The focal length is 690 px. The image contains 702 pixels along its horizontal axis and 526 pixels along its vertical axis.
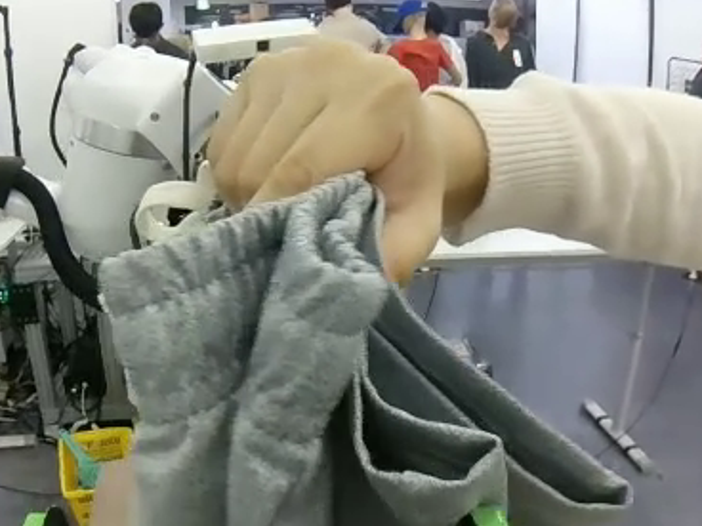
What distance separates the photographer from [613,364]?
3140 mm

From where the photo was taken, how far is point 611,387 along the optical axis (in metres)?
2.913

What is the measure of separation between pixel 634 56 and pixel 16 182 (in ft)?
18.334

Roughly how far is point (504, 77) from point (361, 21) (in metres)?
1.051

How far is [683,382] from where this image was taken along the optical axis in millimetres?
2948

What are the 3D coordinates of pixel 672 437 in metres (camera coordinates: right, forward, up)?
(1.296, 2.507, -0.658)

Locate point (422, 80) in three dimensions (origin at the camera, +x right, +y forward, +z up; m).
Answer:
(0.437, 4.042, 1.087)

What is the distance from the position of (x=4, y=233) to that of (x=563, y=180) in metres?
2.223

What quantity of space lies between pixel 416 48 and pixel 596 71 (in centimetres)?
249.8

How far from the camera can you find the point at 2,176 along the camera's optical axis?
0.599 metres

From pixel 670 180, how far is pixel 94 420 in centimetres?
243.2

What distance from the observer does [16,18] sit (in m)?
3.606

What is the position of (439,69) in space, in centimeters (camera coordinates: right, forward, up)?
(55.4, 412.6, 118.5)

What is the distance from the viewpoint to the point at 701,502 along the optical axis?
2116 mm

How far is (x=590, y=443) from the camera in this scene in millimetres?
2496

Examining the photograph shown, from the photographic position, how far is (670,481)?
2.243 meters

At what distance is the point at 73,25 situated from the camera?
3730 millimetres
